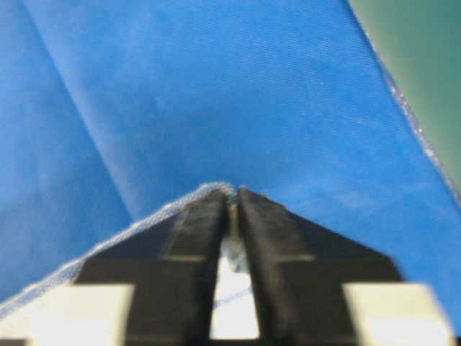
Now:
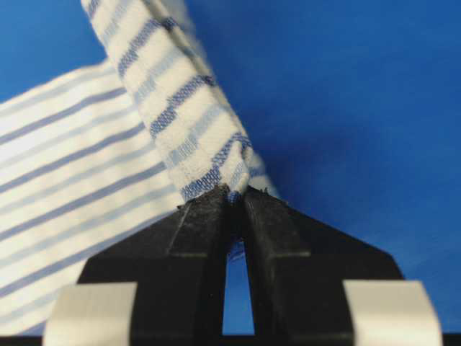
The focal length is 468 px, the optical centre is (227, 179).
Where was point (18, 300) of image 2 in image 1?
out of view
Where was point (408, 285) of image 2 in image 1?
on the gripper
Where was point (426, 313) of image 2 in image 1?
on the gripper
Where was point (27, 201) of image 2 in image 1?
out of view
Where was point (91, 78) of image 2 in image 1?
out of view
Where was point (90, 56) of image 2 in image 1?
out of view
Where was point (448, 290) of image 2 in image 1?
out of view
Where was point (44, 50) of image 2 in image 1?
out of view
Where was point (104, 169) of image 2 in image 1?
out of view
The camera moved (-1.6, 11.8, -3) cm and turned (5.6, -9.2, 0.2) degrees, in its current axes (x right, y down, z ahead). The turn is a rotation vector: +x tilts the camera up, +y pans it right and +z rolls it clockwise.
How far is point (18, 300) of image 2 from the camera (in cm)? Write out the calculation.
Match in image 1: out of view, so can't triangulate
Depth by eye ≈ 23.7 cm
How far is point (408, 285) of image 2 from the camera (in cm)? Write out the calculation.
Match in image 1: it moves with the camera, so can't triangulate
Depth by eye ≈ 7.5 cm
